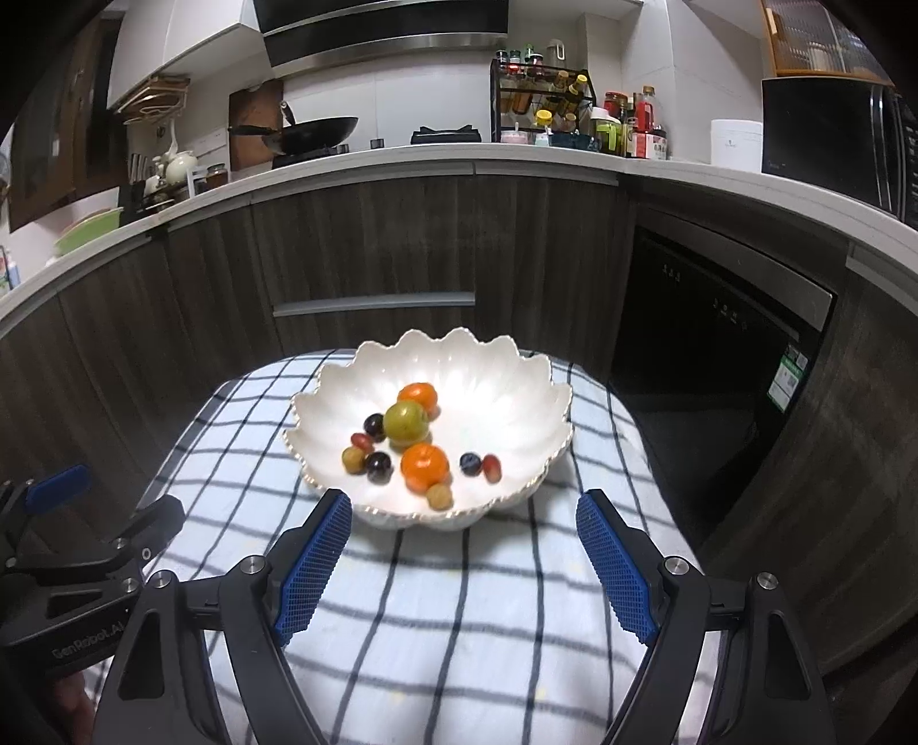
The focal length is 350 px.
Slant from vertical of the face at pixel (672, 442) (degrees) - 1 degree
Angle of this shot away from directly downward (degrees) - 57 degrees
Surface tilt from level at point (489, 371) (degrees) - 49 degrees
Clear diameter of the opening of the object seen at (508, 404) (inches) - 11 inches
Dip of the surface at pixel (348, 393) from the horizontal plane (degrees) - 51 degrees
